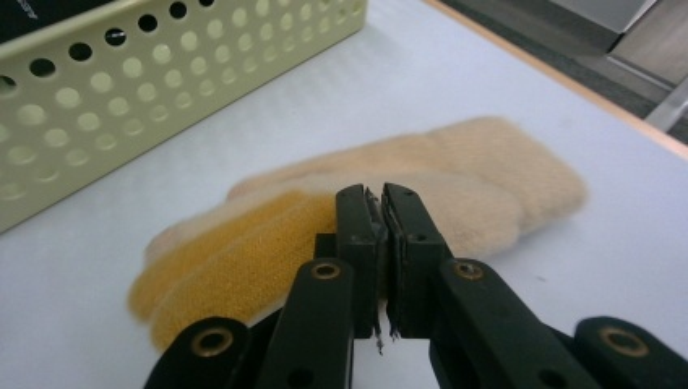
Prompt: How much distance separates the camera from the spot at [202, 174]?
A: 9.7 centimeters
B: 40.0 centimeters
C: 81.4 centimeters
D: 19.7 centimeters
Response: D

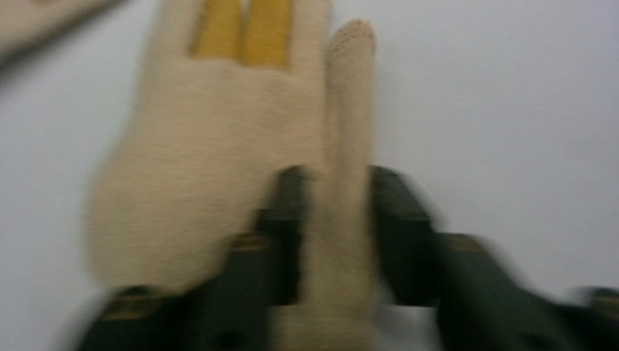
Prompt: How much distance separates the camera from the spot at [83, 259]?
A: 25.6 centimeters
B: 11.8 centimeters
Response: B

